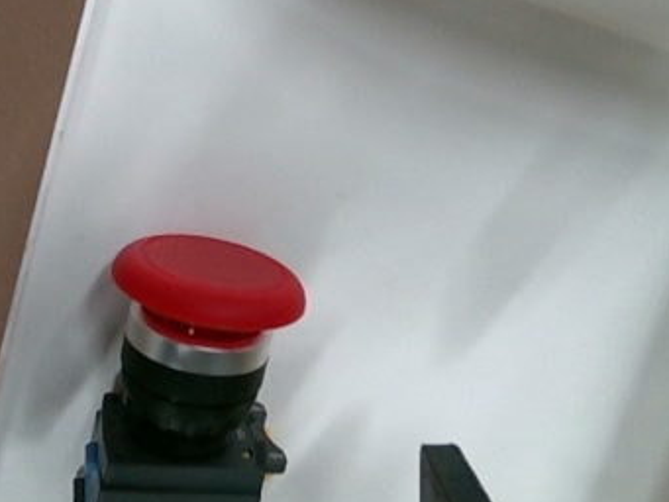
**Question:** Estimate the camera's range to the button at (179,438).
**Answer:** 14.7 centimeters

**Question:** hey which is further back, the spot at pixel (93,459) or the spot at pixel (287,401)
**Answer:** The spot at pixel (287,401)

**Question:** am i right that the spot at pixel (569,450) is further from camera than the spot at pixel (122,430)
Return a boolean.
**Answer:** True

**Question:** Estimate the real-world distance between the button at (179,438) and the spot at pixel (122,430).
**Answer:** 1.2 centimeters

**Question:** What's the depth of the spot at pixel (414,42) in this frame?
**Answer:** 16.7 centimeters

